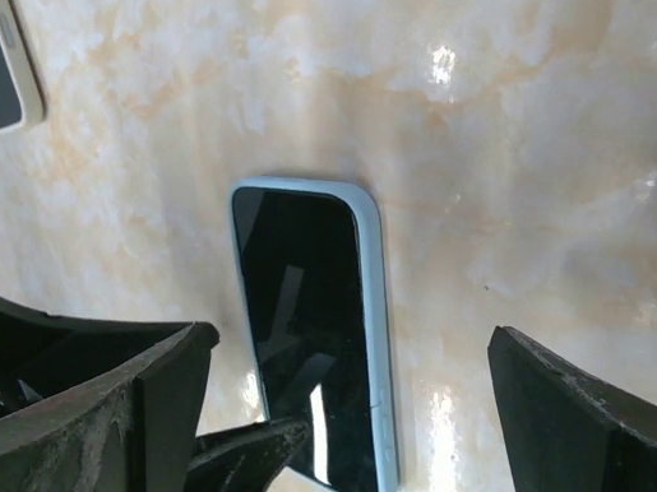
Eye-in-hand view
How far from the tips of my gripper is the light blue case near (346, 193)? [millimetres]
Answer: 71 millimetres
How far forward must the end effector still travel before its fingertips come level with the phone near (305, 222)? [millimetres]
Answer: 71 millimetres
which way to nudge the arm for the phone near (305, 222), left or right
Answer: Left
